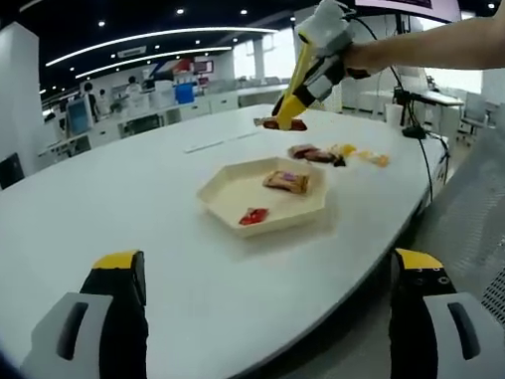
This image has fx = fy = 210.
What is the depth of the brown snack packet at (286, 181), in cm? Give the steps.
True span ≈ 7.9 cm
Edge pixels: (266, 178), (308, 185)
Span in pixels = sqrt((308 - 266)^2 + (185 - 178)^2) = 43 px
Distance = focal length * true span / span in pixels = 210 * 7.9 / 43 = 38.6 cm
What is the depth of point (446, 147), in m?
0.483
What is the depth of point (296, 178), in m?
0.368
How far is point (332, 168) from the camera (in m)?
0.440
